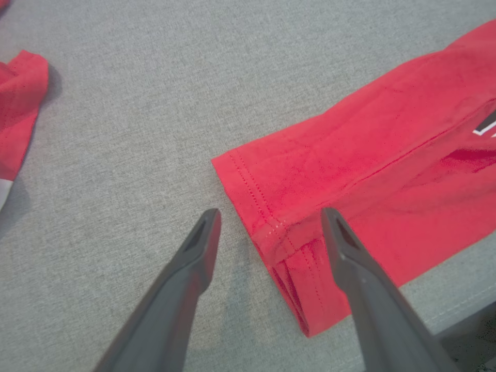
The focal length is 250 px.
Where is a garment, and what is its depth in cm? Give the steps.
Location: (470, 133)
Endpoints: (401, 65), (486, 235)
Apparent size = sqrt((486 - 401)^2 + (235 - 65)^2) = 190 px
Physical size ≈ 13.1 cm
Depth = focal length * physical size / apparent size = 250 * 13.1 / 190 = 17.2 cm
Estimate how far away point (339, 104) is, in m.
0.17
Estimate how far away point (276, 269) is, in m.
0.15
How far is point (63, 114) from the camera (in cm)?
17.5
